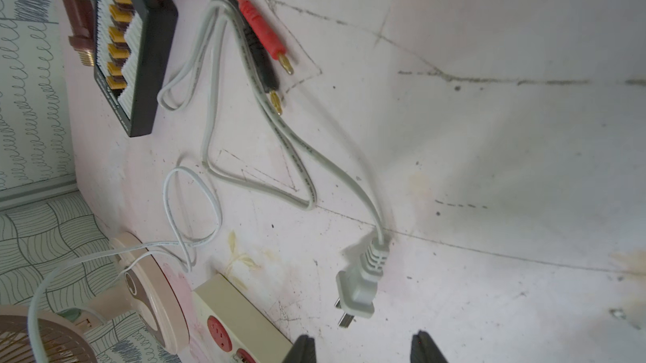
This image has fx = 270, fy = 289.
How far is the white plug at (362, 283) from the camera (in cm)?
16.7
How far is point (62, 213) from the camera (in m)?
0.579
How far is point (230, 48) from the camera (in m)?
0.167
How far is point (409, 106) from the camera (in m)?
0.115
